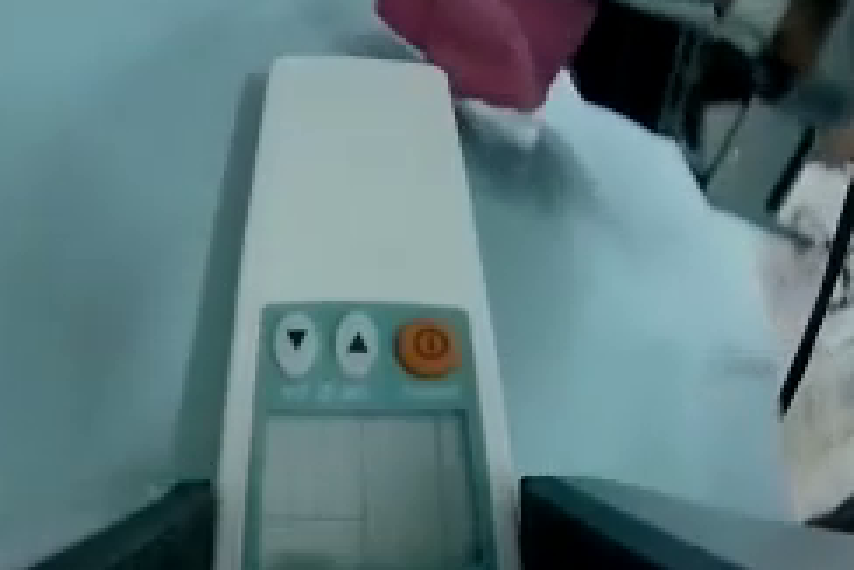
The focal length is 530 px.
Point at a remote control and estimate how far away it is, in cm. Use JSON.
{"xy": [362, 260], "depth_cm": 10.5}
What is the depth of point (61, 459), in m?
0.09
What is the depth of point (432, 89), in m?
0.13
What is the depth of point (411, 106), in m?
0.12
